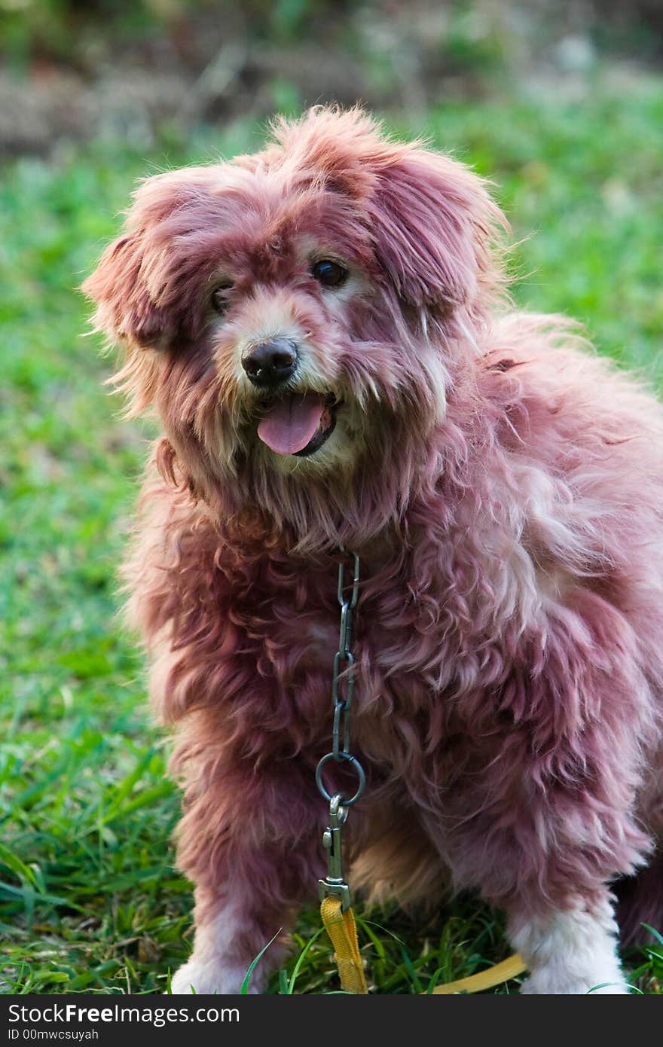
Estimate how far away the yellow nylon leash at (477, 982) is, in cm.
239.6
